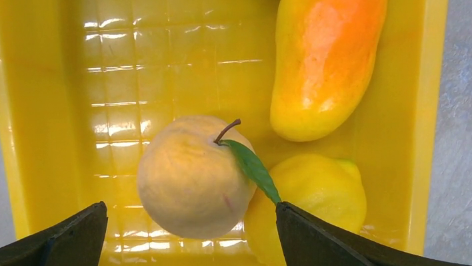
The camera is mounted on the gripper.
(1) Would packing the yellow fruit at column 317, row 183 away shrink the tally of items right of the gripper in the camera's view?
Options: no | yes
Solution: yes
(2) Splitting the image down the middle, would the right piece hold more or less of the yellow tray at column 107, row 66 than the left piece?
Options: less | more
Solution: less
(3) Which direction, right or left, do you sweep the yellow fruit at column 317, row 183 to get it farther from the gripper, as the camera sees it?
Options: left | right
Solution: right
